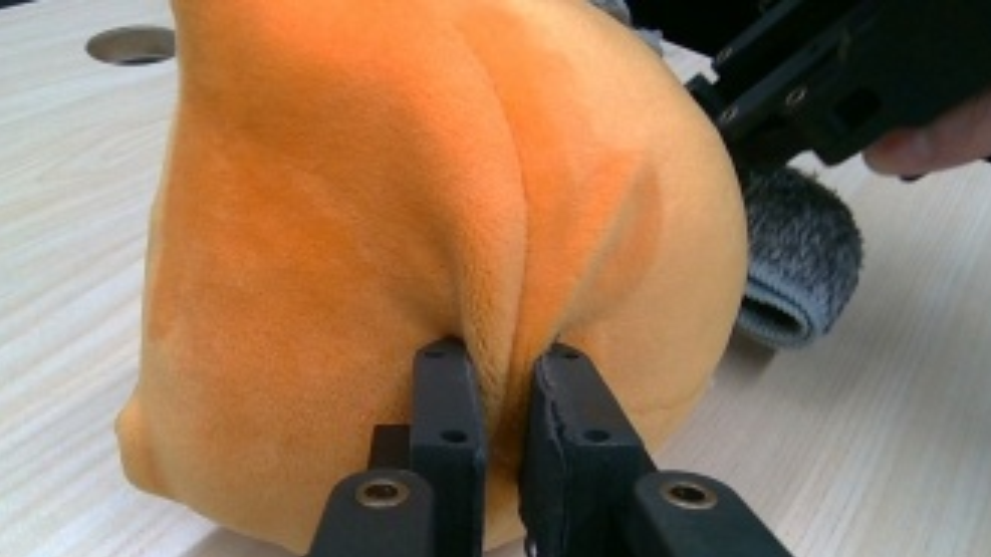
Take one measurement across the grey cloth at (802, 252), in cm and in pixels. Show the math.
Physical span ≈ 5.0 cm
Opposite edges: (798, 346), (806, 174)
Apparent span = √((806 - 798)² + (346 - 174)²) = 172 px
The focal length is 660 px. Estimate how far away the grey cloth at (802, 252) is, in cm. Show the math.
Depth = focal length · physical span / apparent span = 660 · 5.0 / 172 = 19.2 cm
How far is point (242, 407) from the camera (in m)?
0.103
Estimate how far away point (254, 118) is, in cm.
9.0
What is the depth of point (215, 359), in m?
0.101
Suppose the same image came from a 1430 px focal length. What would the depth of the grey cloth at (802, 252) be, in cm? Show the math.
Depth = focal length · physical span / apparent span = 1430 · 5.0 / 172 = 41.6 cm
